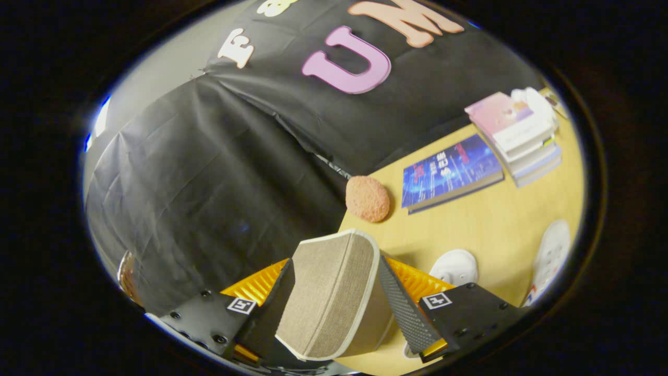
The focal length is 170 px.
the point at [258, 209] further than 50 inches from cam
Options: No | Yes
No
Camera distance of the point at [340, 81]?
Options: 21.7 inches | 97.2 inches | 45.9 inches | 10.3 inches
21.7 inches
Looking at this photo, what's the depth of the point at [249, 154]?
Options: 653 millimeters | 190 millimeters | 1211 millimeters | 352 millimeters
653 millimeters
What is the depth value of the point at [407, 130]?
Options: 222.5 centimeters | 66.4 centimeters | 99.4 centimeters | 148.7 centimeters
66.4 centimeters
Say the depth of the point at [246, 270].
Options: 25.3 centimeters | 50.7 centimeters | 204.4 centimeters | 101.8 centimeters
50.7 centimeters
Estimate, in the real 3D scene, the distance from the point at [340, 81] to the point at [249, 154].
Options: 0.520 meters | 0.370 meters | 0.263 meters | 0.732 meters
0.520 meters
